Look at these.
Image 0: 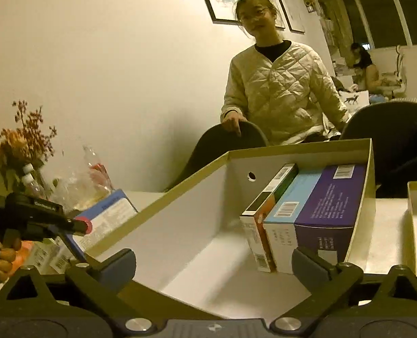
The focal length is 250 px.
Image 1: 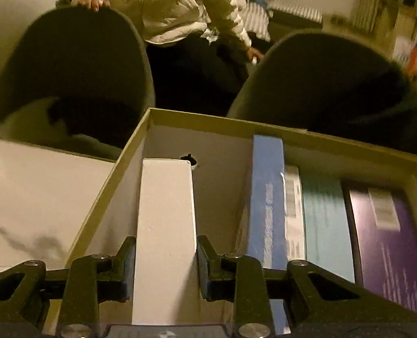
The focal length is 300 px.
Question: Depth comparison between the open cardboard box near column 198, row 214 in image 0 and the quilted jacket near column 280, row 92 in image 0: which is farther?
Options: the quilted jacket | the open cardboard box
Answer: the quilted jacket

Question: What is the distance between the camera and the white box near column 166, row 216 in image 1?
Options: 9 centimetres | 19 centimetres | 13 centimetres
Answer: 13 centimetres

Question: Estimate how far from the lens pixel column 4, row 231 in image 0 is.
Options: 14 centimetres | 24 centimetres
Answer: 24 centimetres

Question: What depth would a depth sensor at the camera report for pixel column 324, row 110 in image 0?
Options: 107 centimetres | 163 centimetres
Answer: 107 centimetres

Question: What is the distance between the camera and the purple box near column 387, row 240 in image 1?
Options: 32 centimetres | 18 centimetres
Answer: 18 centimetres

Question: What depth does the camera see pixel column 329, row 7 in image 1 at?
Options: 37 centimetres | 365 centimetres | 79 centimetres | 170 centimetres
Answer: 365 centimetres

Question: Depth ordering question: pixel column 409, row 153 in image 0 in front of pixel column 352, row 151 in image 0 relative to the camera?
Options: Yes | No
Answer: No

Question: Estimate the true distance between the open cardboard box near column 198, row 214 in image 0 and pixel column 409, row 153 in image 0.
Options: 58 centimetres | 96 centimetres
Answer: 58 centimetres

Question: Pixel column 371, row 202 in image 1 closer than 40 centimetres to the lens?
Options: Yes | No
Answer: Yes

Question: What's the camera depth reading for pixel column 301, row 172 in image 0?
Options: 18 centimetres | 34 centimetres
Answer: 34 centimetres

